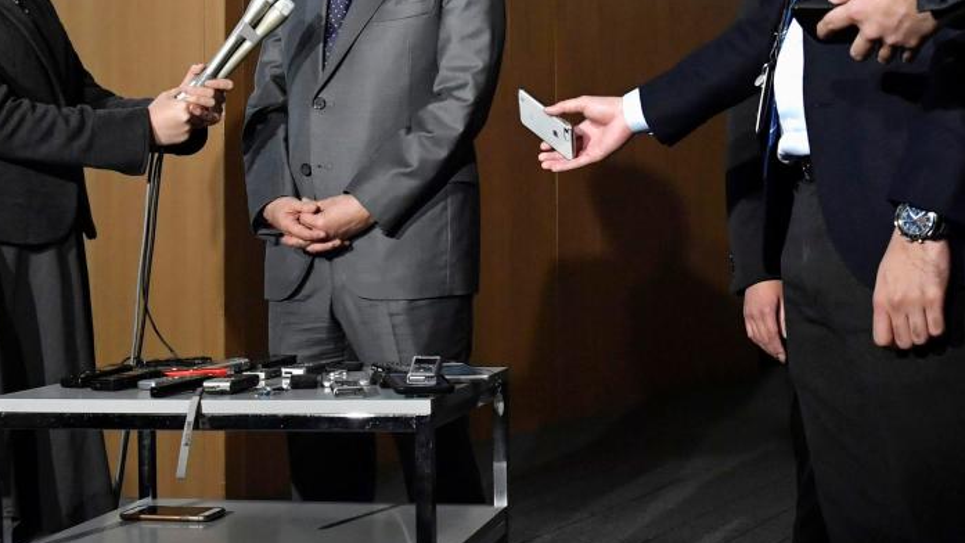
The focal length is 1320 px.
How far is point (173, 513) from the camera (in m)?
1.97
